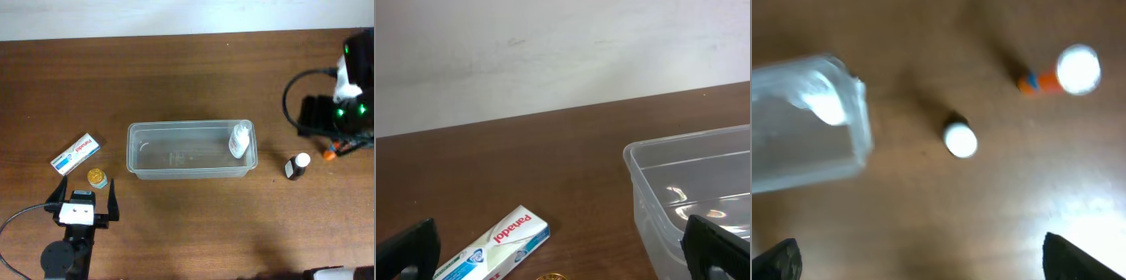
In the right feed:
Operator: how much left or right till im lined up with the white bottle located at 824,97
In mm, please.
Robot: Left: 92 mm.
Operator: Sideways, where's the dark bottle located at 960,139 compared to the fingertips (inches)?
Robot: Right: 1.9 in.
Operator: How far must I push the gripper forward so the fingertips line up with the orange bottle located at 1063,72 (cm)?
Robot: 17.5 cm.
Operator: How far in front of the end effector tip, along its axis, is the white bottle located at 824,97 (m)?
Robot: 0.216 m.
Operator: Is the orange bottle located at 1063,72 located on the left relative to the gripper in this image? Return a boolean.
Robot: False
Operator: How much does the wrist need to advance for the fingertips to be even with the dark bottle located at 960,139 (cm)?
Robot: 18.8 cm.
